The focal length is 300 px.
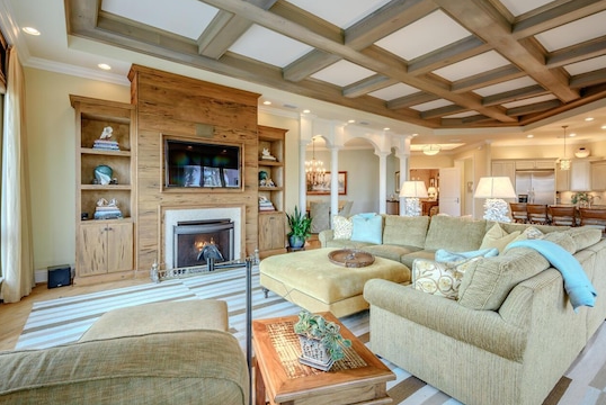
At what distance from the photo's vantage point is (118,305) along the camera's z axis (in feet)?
9.67

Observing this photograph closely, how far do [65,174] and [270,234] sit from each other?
9.98 feet

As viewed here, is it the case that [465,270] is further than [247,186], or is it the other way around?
[247,186]

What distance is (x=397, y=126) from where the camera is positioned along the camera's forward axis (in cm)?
701

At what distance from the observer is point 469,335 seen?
5.32 feet

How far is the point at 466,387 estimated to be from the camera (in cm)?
169

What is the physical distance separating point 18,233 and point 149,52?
2390 millimetres

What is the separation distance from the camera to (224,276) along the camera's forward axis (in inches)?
159

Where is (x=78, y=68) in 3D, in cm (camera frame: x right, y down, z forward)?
(-282, -169, 355)

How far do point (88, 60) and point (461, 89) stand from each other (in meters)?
5.30

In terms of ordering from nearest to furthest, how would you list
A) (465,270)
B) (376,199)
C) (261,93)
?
(465,270), (261,93), (376,199)

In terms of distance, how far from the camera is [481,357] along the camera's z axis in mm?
1630

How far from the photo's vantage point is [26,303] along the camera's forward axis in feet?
9.52

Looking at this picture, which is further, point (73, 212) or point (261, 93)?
point (261, 93)

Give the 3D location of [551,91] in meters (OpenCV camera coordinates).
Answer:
(3.97, -1.80, 5.16)

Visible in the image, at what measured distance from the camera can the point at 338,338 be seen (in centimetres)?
136

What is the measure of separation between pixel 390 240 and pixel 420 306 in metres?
2.61

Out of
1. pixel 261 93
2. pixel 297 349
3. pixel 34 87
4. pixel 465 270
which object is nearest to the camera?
pixel 297 349

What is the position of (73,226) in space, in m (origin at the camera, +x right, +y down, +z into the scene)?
(-2.93, 0.31, 3.66)

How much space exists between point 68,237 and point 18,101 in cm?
167

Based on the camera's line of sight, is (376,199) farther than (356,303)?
Yes

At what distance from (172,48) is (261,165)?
2352 millimetres

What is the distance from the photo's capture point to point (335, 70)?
4.38 meters
